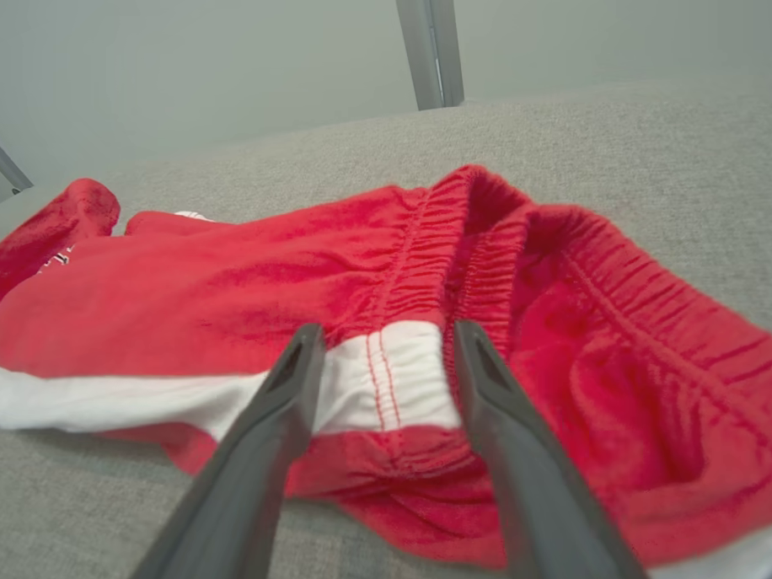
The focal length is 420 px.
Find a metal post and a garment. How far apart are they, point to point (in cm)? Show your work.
Metal post: at (431, 50), depth ~ 57.6 cm
Garment: at (255, 277), depth ~ 12.6 cm
Offset in the image plane ~ 36.2 cm
Depth offset = 57.6 - 12.6 = 45.0 cm
Distance = sqrt(offset in the image plane**2 + depth offset**2) = sqrt(36.2**2 + 45.0**2) = 57.8 cm
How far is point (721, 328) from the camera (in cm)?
8.3
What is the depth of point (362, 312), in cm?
11.1
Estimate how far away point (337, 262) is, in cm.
12.6
